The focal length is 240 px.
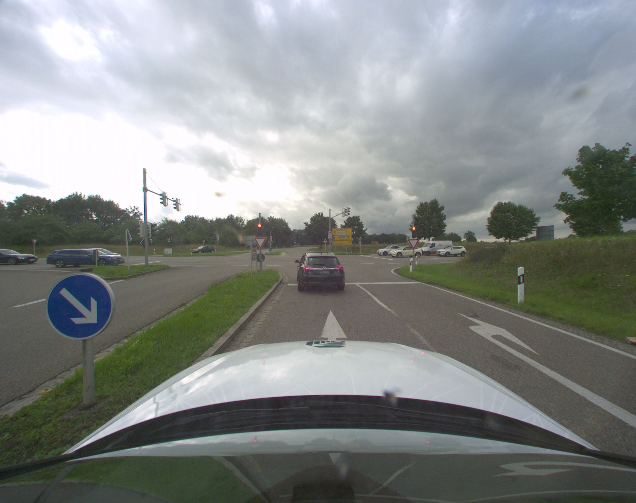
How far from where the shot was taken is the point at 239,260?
2716 cm

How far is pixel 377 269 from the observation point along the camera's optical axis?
17833mm

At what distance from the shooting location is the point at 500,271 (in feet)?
37.3

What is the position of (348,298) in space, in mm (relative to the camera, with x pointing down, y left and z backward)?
(1527, -835, -7589)

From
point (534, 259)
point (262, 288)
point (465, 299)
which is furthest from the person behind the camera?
point (534, 259)

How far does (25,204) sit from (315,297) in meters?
72.6

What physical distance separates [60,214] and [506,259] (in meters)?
77.1

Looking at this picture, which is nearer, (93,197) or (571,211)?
(571,211)

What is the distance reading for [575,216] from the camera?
47.8 feet

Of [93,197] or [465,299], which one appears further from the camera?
[93,197]

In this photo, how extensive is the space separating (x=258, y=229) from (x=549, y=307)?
74340 millimetres

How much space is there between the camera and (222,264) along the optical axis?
22.6m

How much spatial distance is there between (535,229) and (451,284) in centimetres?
5639

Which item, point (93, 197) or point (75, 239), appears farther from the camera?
point (93, 197)

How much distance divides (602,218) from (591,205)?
2.86 feet

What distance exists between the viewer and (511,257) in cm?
1180

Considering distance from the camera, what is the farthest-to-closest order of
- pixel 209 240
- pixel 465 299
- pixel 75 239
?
pixel 209 240 → pixel 75 239 → pixel 465 299

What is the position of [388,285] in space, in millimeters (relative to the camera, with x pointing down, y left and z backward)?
(1504, -2895, -10368)

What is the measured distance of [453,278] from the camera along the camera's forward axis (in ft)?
42.7

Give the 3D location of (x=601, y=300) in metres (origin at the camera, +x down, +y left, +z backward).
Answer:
(1.34, -7.51, -6.40)

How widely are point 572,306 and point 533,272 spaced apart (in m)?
4.25

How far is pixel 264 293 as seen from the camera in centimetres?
781

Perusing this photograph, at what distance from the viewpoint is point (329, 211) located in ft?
129
